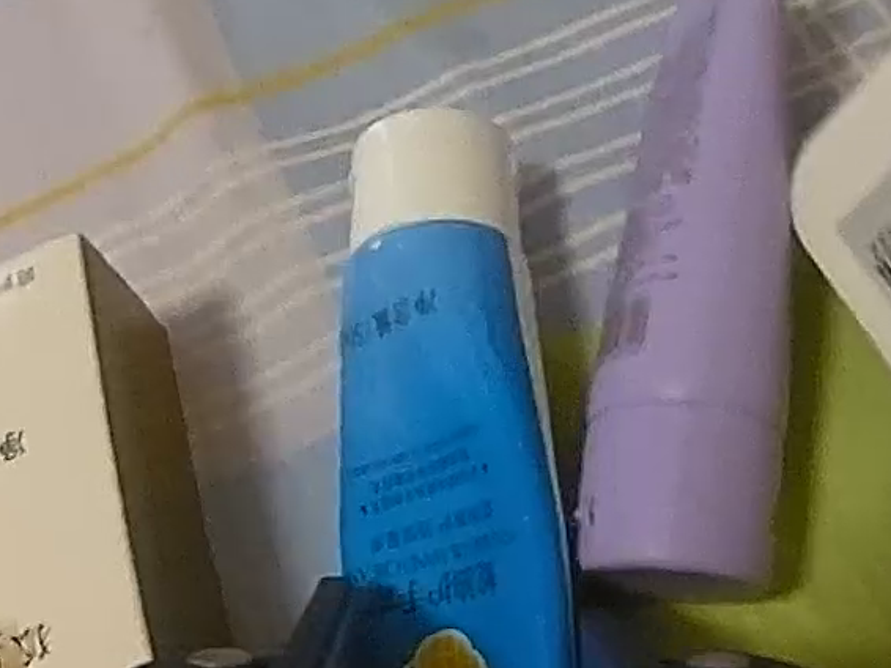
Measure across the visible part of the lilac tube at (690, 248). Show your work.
Physical span ≈ 2.5 cm
Opposite edges: (620, 243), (788, 256)
Span in the image = √((788 - 620)² + (256 - 243)²) = 169 px
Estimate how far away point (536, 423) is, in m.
0.166
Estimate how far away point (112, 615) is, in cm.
14.9
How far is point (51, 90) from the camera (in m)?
0.244
